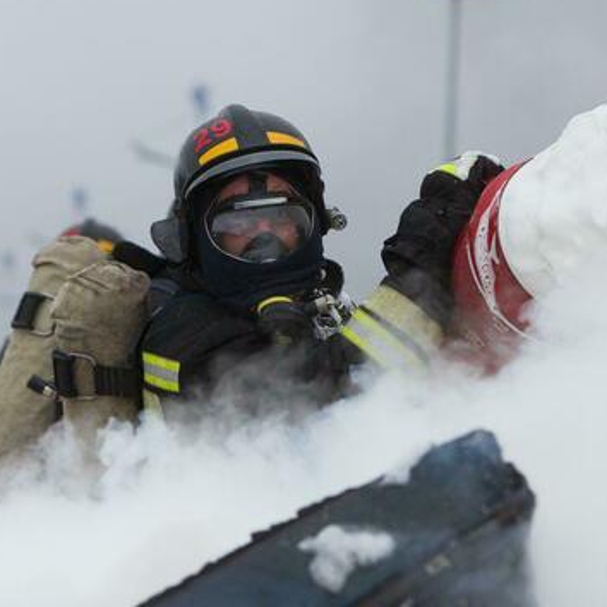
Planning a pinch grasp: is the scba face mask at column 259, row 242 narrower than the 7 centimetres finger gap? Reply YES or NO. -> NO
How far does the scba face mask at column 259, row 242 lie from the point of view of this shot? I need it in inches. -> Approximately 110.0 inches.
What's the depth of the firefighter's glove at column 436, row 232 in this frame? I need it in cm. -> Its depth is about 247.7 centimetres.
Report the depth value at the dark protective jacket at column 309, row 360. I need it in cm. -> Maybe 250.7 centimetres.
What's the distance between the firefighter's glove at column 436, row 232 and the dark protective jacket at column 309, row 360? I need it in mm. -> approx 257 millimetres
